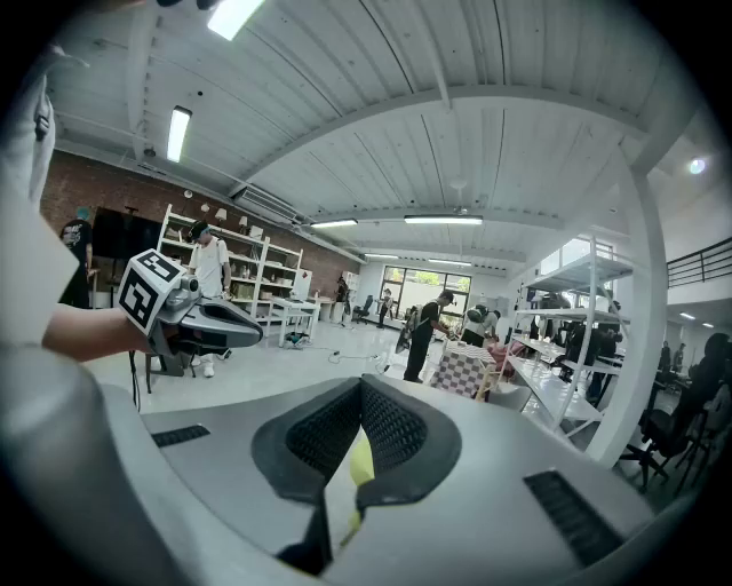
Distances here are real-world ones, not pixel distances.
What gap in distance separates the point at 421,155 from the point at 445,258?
11.570ft

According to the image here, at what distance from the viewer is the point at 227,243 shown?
121.25 inches

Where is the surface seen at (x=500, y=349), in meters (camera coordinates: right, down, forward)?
(2.846, 1.268, 3.009)

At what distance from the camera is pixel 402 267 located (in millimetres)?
5239

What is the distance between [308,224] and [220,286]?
273.1cm

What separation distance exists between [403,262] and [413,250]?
2.235ft

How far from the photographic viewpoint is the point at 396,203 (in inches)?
112.94

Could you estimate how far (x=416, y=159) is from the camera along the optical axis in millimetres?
1745

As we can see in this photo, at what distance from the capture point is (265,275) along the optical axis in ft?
12.341

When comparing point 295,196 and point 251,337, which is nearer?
point 251,337

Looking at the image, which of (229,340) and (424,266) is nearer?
(229,340)

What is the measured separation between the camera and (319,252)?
17.534ft

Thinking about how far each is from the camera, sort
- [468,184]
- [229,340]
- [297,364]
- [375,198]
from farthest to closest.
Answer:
[375,198] > [297,364] > [468,184] > [229,340]

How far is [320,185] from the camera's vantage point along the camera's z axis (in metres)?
2.665

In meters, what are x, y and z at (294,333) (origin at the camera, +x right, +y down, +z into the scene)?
(-1.433, 0.877, 3.255)

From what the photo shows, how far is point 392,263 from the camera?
5330mm

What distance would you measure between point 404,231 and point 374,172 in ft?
6.757

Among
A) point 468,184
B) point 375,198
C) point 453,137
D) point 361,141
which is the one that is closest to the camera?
point 453,137

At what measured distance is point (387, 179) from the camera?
7.391ft

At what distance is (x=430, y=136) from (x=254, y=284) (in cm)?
397.3

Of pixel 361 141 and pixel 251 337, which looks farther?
pixel 361 141

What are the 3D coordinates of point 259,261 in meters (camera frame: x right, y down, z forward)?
(-2.232, -0.592, 3.242)

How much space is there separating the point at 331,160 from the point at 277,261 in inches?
118.62
